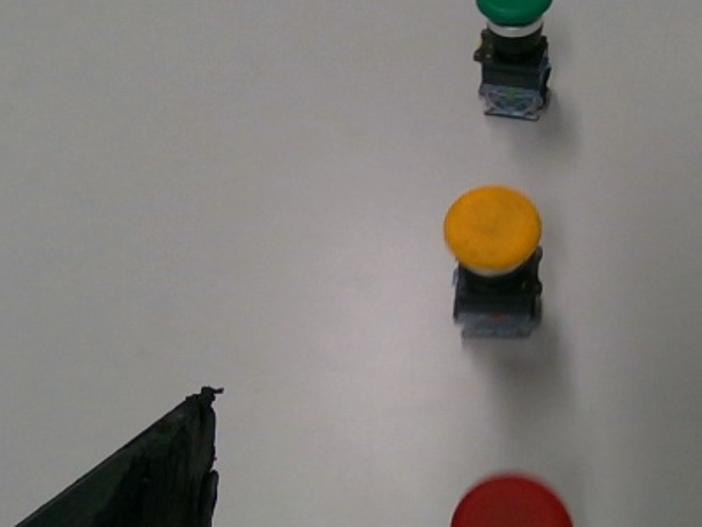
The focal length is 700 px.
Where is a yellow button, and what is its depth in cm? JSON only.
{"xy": [494, 226], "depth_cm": 26.6}
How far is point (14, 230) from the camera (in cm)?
38.8
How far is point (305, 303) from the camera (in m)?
0.345
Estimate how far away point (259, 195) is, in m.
0.382
